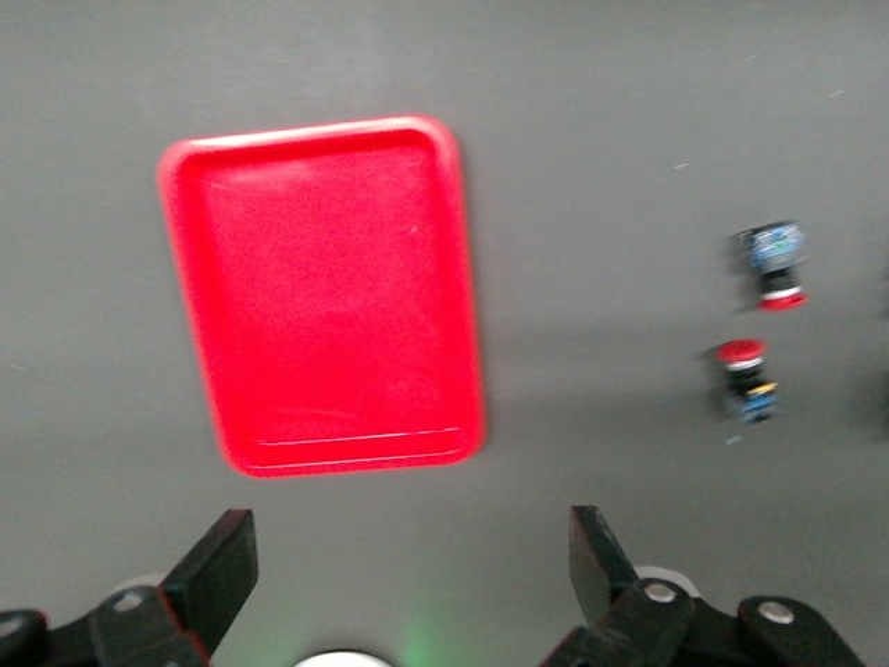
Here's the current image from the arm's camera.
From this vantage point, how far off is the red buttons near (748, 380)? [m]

0.525 metres

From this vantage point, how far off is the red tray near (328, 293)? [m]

0.531 metres

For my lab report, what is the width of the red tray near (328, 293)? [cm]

27.7 centimetres

